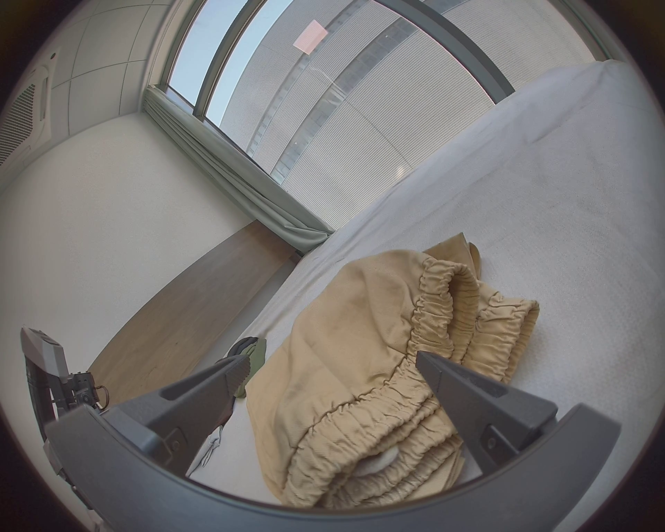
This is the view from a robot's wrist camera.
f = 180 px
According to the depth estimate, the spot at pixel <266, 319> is 63.5 centimetres from the camera.
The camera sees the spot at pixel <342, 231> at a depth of 91.0 centimetres.
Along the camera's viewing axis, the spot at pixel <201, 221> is 103.6 centimetres out.
